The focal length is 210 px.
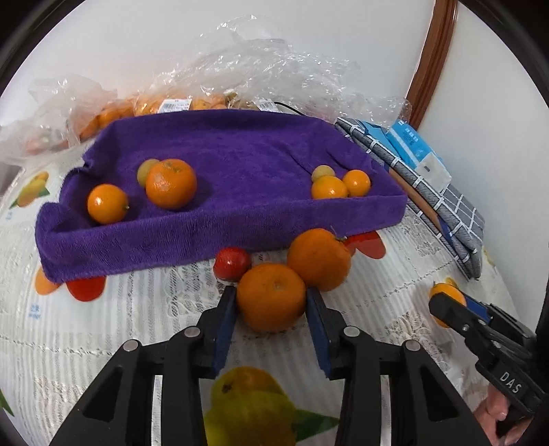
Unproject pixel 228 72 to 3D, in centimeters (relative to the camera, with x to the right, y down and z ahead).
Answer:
(-8.1, -31.1, 30.1)

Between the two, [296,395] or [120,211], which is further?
[120,211]

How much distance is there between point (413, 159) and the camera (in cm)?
28.6

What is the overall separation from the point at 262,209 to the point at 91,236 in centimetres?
10.9

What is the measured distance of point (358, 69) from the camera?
0.37m

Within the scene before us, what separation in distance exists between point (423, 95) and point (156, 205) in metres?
0.74

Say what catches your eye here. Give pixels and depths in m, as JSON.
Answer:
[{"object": "orange", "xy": [270, 296], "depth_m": 0.105}, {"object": "purple tray", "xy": [219, 236], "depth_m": 0.127}, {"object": "table", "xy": [102, 329], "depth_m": 0.090}]

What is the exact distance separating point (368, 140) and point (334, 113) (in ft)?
0.50

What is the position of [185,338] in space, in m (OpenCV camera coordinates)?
(-0.034, 0.040, 0.072)

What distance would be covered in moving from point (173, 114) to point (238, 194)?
0.16m

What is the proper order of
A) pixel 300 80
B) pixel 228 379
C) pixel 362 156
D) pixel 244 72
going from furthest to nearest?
pixel 300 80 > pixel 244 72 > pixel 362 156 > pixel 228 379

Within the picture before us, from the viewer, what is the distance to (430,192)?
220 millimetres

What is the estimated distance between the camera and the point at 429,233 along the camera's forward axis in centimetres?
23.2

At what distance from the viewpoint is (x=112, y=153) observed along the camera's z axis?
17.6cm

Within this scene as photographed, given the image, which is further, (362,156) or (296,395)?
(362,156)

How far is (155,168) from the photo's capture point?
13.7 centimetres

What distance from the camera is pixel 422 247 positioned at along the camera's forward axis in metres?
0.21

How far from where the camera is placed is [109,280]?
0.367 ft
